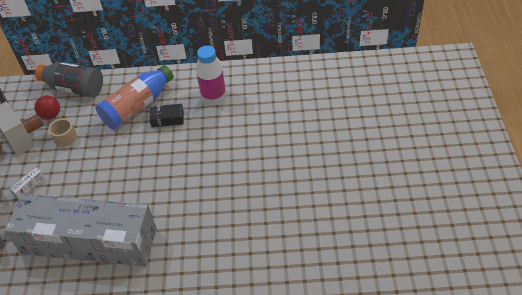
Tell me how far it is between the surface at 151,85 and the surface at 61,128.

approximately 0.172 m

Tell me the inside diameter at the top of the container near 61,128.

approximately 0.033 m

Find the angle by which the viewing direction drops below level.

approximately 51 deg

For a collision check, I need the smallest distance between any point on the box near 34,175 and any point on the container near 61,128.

approximately 0.062 m

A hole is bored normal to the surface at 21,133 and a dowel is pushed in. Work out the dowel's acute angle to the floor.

approximately 0 deg

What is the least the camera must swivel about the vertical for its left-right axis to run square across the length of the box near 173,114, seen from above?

approximately 89 deg

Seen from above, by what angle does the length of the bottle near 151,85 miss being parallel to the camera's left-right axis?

approximately 47 deg

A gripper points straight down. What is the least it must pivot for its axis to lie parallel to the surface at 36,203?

approximately 90 deg

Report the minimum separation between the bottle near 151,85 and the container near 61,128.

approximately 0.046 m

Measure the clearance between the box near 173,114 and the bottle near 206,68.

approximately 0.039 m

